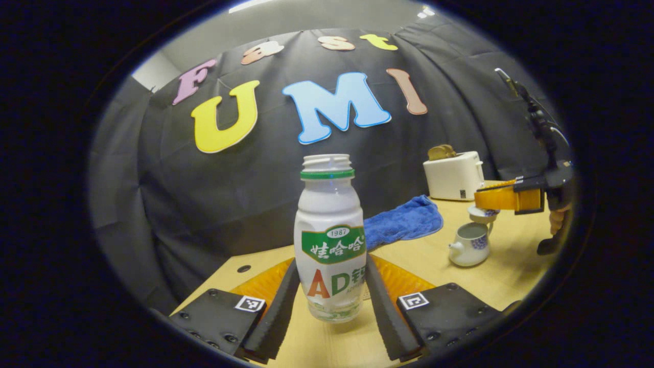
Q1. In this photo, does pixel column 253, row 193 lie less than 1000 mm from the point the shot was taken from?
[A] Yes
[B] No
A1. A

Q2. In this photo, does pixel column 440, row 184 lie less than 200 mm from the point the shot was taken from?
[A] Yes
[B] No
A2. B

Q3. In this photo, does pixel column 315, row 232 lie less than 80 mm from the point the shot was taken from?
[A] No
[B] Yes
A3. A

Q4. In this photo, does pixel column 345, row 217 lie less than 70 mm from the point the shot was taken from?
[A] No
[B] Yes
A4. A

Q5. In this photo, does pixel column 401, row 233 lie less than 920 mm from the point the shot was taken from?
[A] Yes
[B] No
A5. A

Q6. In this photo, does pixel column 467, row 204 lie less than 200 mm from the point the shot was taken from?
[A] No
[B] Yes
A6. A

